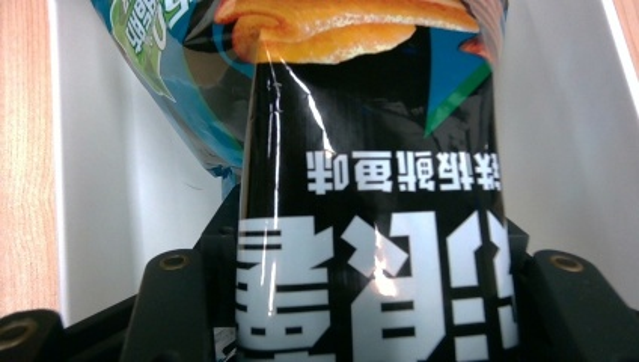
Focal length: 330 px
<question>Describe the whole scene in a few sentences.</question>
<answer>A shiny black packet with large white Chinese characters, seen upside down, is between the dark jaws of a gripper. Behind it is a blue-green bag, and both are over a white container. A light wood-like surface shows at the edges of the view.</answer>
<question>camera to the bin floor seen at [137, 198] distance pls</question>
<answer>Approximately 15.1cm.</answer>
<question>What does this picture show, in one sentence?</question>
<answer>A black snack-style packet with white Chinese lettering sits in front of a blue-green bag over a white container, with dark gripper parts on either side.</answer>
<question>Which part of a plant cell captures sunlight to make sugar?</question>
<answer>The chloroplast captures sunlight to make sugar.</answer>
<question>How far does the black packet seen at [377, 122] lie from the point of view of this shot?</question>
<answer>Approximately 6.2cm.</answer>
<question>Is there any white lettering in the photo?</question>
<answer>Yes, there is.</answer>
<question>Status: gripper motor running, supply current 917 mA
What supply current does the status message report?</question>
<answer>917 mA</answer>
